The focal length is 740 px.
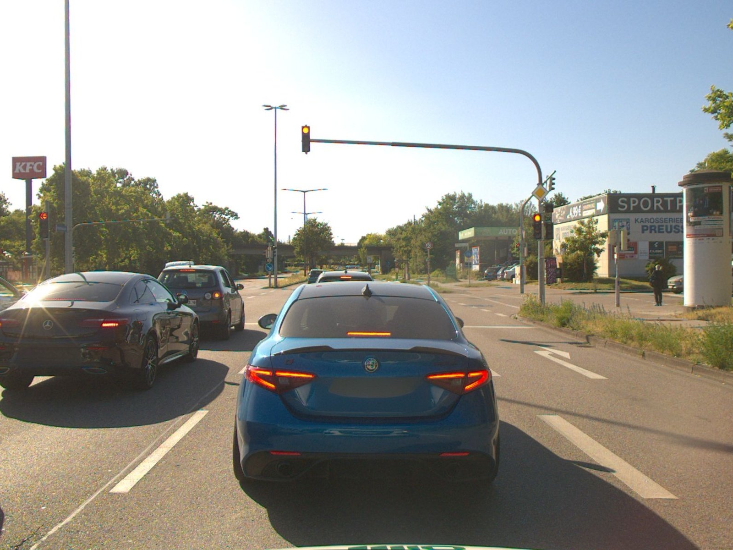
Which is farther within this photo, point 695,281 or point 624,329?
point 695,281

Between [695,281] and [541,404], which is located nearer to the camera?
[541,404]

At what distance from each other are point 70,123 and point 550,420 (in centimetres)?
2249

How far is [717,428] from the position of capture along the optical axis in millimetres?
7528

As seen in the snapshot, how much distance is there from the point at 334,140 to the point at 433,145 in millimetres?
3311

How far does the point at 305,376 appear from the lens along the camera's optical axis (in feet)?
15.3

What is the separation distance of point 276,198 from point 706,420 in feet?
180

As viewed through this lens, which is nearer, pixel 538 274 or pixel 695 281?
pixel 695 281

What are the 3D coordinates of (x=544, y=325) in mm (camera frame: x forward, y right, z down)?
(21033, 5060, 1363)

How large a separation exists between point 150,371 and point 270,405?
17.0 ft

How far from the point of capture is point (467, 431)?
14.7ft

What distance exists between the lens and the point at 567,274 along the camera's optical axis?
55291 mm

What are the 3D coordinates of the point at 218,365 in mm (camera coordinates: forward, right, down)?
(11883, -2381, 1377)

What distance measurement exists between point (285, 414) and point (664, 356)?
410 inches

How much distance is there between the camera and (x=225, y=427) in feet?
23.6

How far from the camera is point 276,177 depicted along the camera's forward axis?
202 ft

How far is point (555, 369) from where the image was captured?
11853 millimetres

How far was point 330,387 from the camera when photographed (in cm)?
459

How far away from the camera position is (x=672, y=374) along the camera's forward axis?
11.6m

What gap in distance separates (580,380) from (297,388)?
7167 mm

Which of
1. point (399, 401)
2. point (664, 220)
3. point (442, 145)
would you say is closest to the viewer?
point (399, 401)

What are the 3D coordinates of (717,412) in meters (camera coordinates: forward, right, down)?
(8.46, 4.01, 1.50)

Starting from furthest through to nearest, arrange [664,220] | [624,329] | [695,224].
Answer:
1. [664,220]
2. [695,224]
3. [624,329]
